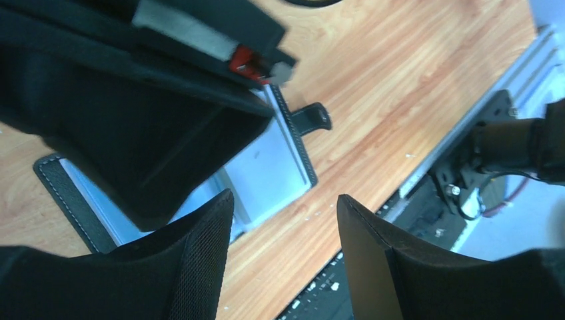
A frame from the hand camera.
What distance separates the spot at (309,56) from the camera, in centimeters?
Approximately 24.2cm.
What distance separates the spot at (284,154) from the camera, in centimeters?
Approximately 21.8cm.
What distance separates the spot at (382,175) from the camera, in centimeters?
Approximately 28.9cm.
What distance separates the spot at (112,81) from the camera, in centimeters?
Approximately 7.4cm.
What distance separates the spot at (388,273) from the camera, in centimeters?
Approximately 7.6cm.
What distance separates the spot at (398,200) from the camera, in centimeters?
Approximately 30.3cm.
